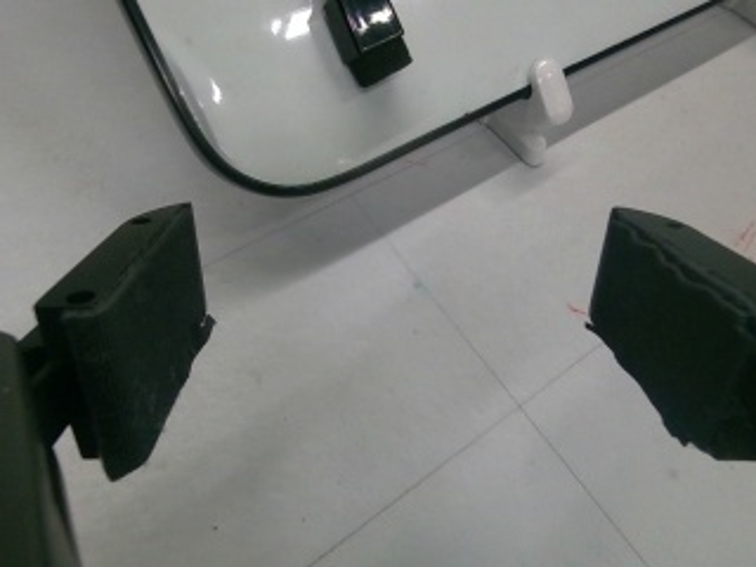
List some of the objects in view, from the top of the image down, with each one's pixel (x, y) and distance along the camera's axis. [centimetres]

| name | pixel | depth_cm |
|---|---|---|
| black rectangular object | [367, 34] | 14.0 |
| white glass board | [263, 88] | 13.8 |
| white plastic hook | [520, 126] | 19.2 |

